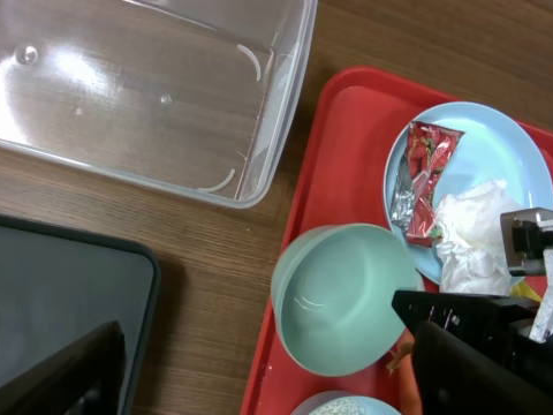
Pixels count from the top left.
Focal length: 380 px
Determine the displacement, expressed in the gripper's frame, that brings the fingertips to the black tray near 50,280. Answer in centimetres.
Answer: left by 18 centimetres, down by 11 centimetres, forward by 17 centimetres
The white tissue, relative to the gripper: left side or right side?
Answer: right
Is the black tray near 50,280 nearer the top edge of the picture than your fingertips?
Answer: yes
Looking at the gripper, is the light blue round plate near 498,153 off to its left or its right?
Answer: right
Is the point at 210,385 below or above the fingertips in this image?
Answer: below
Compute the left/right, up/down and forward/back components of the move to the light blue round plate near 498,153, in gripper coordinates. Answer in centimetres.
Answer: right by 23 centimetres, down by 4 centimetres, forward by 30 centimetres
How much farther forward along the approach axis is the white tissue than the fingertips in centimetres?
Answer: 19 centimetres
